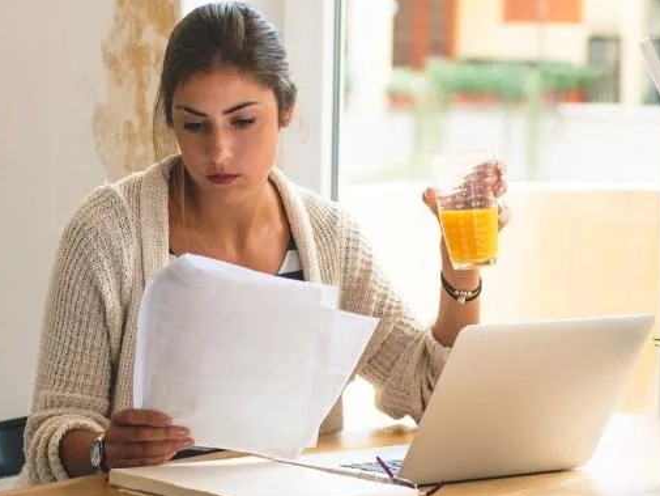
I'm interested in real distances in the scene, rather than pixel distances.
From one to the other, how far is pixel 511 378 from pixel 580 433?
15 centimetres

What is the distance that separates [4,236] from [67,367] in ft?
3.36

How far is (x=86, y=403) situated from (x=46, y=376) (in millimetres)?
62

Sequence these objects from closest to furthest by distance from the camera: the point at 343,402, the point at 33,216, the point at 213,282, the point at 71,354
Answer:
1. the point at 213,282
2. the point at 71,354
3. the point at 343,402
4. the point at 33,216

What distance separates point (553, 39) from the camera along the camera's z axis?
114 inches

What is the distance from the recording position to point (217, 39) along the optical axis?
233cm

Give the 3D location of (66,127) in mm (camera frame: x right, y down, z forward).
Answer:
(-445, -203, 3104)

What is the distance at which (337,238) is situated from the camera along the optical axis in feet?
8.22

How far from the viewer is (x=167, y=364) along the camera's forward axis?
1.87m

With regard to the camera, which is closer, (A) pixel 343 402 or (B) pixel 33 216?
(A) pixel 343 402

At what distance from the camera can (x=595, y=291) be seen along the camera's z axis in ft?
9.23

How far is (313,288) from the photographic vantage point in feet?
6.03

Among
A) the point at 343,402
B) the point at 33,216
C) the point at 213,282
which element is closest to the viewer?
the point at 213,282

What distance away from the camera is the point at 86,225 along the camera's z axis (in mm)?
2249

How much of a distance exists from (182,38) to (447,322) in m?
0.51

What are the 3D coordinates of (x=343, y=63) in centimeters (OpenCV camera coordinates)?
(2, -31, 313)

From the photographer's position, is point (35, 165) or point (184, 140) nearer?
point (184, 140)

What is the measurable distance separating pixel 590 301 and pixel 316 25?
26.8 inches

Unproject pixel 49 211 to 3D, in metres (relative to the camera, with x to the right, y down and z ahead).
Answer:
(-0.48, -0.06, 3.13)

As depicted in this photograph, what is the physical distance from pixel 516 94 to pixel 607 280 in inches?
13.9

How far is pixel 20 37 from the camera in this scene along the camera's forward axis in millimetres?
3132

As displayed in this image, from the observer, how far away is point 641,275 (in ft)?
9.03

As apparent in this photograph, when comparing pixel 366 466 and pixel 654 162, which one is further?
pixel 654 162
